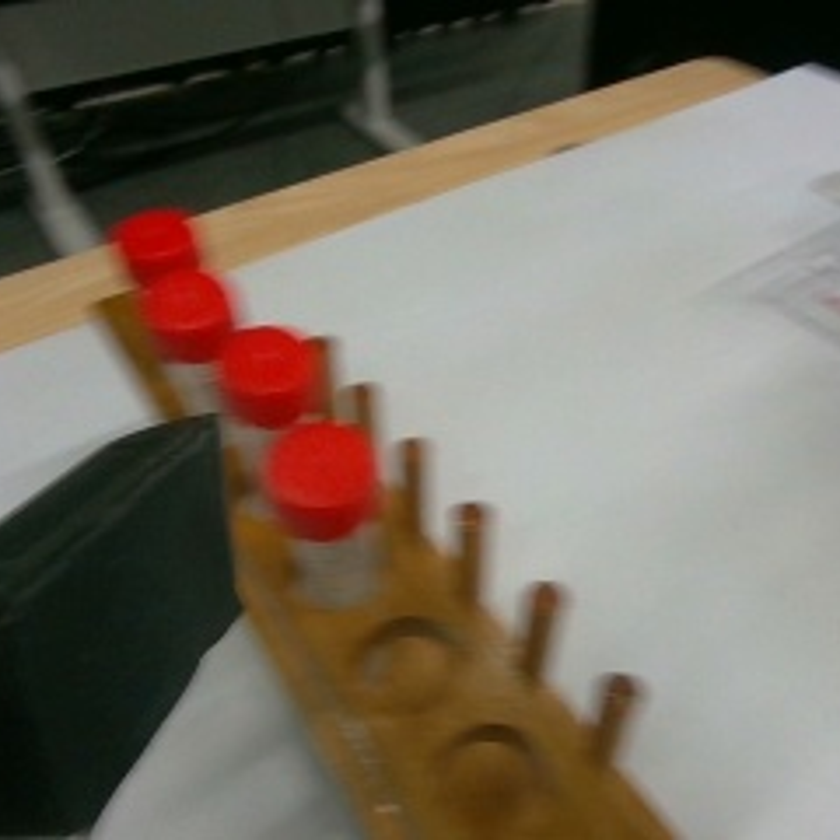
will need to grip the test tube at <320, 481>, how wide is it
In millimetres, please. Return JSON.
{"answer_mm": 18}
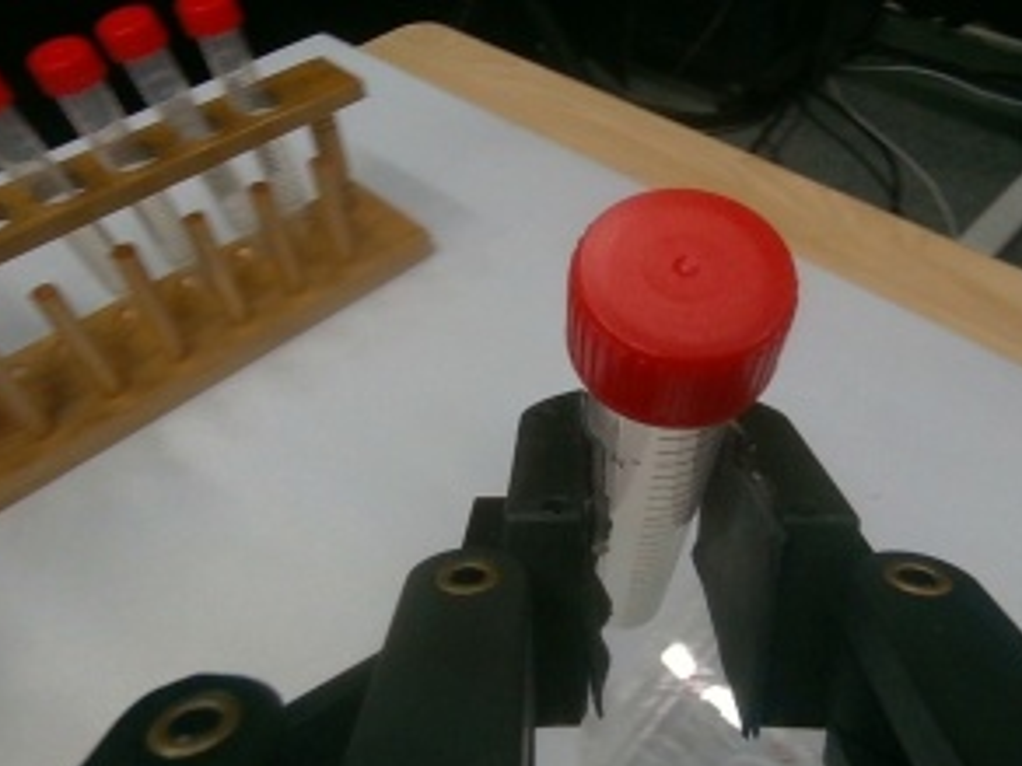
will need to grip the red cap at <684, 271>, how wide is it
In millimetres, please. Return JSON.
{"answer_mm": 18}
